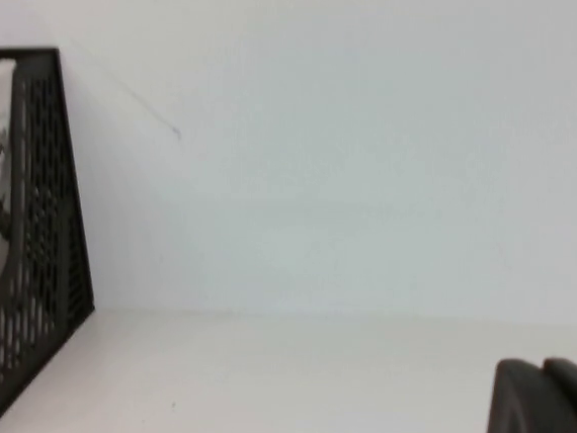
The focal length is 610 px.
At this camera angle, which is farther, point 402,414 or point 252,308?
point 252,308

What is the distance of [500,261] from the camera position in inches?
23.21

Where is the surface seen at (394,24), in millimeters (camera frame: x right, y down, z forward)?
(90, -163, 531)

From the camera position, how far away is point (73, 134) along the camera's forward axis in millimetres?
600

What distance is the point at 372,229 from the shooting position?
594mm

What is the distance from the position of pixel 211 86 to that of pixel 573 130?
1.061 ft

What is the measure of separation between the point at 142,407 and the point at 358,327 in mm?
226

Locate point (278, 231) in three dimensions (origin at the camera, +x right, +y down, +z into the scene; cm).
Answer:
(-1.0, 1.5, 60.6)

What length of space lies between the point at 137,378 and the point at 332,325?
0.645 feet

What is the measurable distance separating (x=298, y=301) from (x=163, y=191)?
176 mm

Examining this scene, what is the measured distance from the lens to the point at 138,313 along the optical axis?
644 millimetres

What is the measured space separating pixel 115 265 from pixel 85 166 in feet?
0.350

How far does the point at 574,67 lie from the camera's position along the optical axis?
525 millimetres

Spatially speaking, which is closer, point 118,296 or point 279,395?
point 279,395

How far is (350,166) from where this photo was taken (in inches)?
22.68

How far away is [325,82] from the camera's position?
0.554 m

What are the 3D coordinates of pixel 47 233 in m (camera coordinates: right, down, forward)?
(-0.217, 0.015, 0.557)

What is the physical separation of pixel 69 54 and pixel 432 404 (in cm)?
44.4

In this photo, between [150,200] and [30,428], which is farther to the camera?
[150,200]

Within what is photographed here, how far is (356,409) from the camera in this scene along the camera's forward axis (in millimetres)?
485

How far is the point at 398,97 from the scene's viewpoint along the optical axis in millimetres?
551
